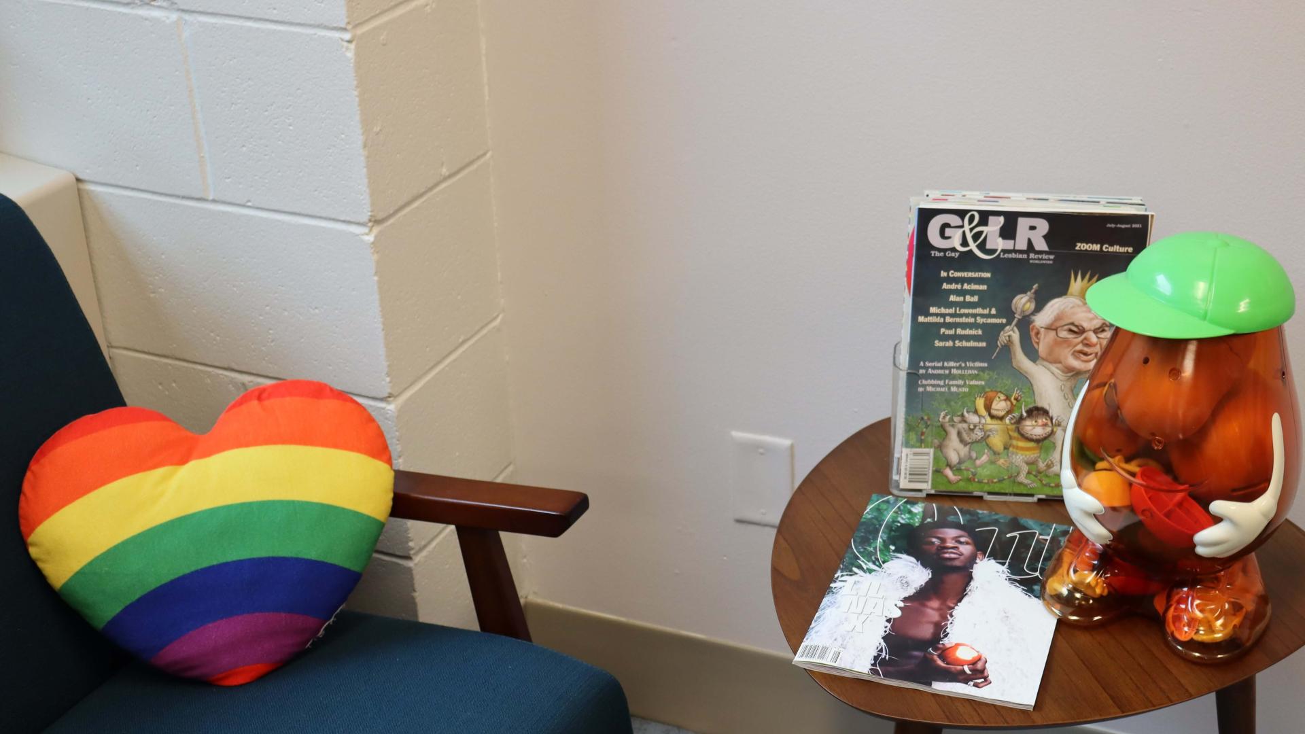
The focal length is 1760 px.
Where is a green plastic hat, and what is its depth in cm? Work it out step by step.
Pixel: (1195, 290)
Edge pixels: (1086, 295), (1289, 285)
Size in the image = √((1289 − 1086)² + (295 − 285)²) = 203 px
Actual size ≈ 16.6 cm
Depth = focal length × actual size ÷ size in the image = 1760 × 16.6 ÷ 203 = 143.9 cm
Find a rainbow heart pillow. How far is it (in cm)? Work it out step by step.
Pixel: (212, 527)
Edge pixels: (32, 555), (391, 495)
Size in the image = √((391 − 32)² + (555 − 495)²) = 364 px
Actual size ≈ 36.7 cm
Depth = focal length × actual size ÷ size in the image = 1760 × 36.7 ÷ 364 = 177.5 cm
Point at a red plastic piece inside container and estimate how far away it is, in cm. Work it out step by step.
Pixel: (1167, 508)
Edge pixels: (1136, 476), (1195, 544)
Size in the image = √((1195 − 1136)² + (544 − 476)²) = 90 px
Actual size ≈ 7.6 cm
Depth = focal length × actual size ÷ size in the image = 1760 × 7.6 ÷ 90 = 148.6 cm
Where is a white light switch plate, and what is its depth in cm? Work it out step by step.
Pixel: (761, 477)
Edge pixels: (761, 436), (761, 524)
Size in the image = 524 − 436 = 88 px
Actual size ≈ 10.7 cm
Depth = focal length × actual size ÷ size in the image = 1760 × 10.7 ÷ 88 = 214.0 cm
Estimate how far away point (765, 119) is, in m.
1.936
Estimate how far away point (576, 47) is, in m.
1.990
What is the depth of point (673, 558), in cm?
226.9
